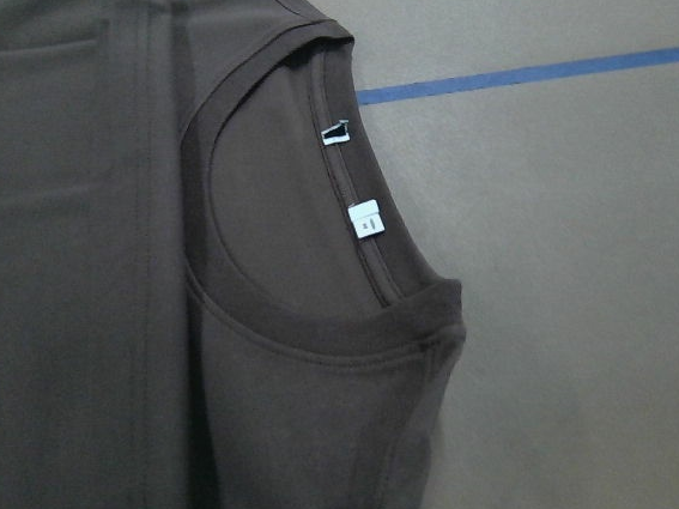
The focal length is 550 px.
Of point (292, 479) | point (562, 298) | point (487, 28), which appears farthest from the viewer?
point (487, 28)

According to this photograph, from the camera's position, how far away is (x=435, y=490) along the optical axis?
200 millimetres

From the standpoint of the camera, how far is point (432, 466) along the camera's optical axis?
20.4 centimetres

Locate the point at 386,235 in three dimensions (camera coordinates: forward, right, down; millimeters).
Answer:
(244, 21, -8)

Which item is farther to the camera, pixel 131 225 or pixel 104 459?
pixel 131 225

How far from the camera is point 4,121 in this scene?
11.21 inches

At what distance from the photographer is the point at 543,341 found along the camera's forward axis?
0.743ft

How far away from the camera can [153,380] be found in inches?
8.61

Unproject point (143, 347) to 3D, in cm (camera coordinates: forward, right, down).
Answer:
(22.5, -8.1, 3.8)

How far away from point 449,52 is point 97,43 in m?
0.19

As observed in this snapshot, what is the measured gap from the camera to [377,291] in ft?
0.77

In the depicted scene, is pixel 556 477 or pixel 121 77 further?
pixel 121 77

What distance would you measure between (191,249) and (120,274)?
3.2cm

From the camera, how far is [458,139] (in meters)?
0.28

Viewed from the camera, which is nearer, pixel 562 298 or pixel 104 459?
pixel 104 459

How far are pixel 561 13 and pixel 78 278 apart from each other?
0.29 meters

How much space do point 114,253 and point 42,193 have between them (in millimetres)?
55

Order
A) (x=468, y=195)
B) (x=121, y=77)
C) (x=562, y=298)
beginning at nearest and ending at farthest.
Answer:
(x=562, y=298), (x=468, y=195), (x=121, y=77)

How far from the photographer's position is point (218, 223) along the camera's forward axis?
25.9cm

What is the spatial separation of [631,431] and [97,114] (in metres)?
0.28

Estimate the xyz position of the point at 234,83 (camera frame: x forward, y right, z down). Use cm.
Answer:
(28.8, -5.5, -8.9)

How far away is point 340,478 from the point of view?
0.20 metres
